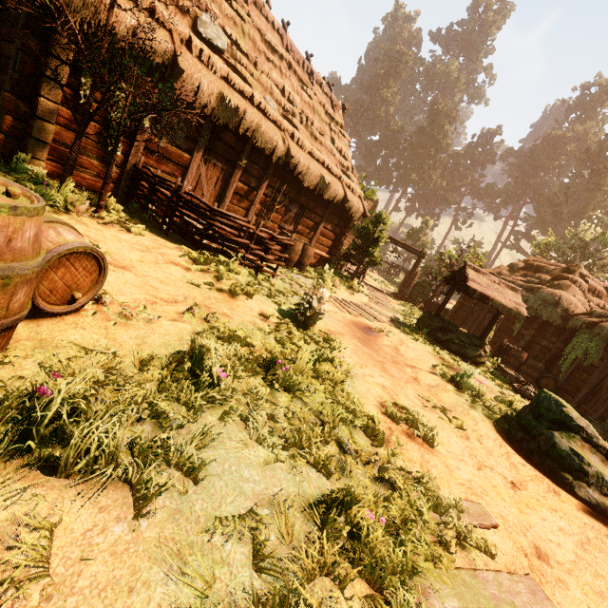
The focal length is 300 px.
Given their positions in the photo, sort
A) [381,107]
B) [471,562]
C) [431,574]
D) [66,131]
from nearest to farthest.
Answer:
[431,574] → [471,562] → [66,131] → [381,107]

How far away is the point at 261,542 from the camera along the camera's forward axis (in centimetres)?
151

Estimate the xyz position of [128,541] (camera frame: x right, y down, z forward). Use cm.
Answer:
(-75, 102, 131)

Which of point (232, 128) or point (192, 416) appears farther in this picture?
point (232, 128)

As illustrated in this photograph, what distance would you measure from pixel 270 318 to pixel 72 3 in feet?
21.0

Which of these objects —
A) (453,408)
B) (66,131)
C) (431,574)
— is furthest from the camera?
(66,131)

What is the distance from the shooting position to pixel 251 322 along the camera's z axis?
4426 mm

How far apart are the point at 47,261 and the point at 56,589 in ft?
6.55

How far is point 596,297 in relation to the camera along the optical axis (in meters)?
16.5

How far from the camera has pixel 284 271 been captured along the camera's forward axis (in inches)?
391

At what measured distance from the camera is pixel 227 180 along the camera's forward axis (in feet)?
31.2

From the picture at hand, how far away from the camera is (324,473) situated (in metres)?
2.29

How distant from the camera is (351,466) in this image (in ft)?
8.65

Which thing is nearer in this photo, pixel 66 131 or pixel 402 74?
pixel 66 131

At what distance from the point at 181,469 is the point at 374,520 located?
4.53 feet

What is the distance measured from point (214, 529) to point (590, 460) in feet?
18.3

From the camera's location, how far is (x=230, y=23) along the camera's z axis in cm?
888

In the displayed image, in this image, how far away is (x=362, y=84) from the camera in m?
60.3

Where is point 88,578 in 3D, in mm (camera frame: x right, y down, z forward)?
(-808, 1029, 1142)

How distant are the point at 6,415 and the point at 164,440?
0.75 m

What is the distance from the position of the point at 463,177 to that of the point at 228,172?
62760mm

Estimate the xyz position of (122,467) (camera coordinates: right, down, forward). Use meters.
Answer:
(-0.93, 0.84, 1.55)

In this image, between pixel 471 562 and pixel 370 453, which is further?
pixel 370 453
